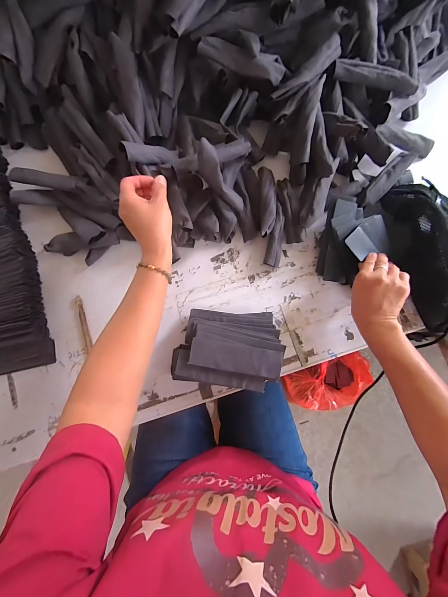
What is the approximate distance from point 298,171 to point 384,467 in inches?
47.73

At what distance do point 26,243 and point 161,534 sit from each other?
55.0 cm

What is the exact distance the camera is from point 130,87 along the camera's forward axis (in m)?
0.453

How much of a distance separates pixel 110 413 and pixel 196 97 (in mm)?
579

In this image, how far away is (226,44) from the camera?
0.433 m

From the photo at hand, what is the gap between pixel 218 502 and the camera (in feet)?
0.895

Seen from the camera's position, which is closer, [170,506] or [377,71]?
[170,506]

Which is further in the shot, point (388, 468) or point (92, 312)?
point (388, 468)

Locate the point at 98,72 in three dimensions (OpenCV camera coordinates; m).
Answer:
(-0.234, -0.419, 0.469)

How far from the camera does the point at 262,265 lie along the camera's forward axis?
19.81 inches

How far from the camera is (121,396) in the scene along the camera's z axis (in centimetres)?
30.8

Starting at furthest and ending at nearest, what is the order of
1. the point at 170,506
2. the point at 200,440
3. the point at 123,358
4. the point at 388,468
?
the point at 388,468 > the point at 200,440 > the point at 123,358 > the point at 170,506

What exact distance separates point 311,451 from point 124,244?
3.986 feet

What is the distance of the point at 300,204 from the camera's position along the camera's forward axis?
1.586 feet

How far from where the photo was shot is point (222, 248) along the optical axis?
51.1 cm

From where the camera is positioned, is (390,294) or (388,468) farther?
(388,468)

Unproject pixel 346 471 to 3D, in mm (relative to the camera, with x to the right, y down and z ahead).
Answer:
(551, 781, 1139)

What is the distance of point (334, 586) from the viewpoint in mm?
218

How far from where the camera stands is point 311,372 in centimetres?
99.3

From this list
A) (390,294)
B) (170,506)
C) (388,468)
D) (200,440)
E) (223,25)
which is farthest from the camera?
(388,468)

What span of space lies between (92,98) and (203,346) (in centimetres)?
53.0

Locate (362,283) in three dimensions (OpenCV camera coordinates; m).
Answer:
(0.220, -0.024, 0.400)

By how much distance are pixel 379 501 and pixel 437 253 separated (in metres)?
1.126
